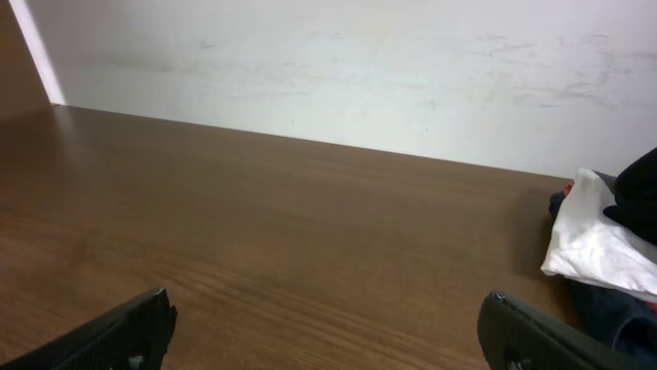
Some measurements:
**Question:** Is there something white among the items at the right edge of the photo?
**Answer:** Yes, there is

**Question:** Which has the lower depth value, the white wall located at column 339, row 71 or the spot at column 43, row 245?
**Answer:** the spot at column 43, row 245

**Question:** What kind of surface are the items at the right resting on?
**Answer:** A brown, wood-look surface

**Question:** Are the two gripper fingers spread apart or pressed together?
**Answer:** Spread apart

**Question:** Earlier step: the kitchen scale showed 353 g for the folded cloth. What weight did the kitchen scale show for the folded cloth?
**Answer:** 353 g

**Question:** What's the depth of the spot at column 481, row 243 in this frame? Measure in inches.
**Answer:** 15.6 inches

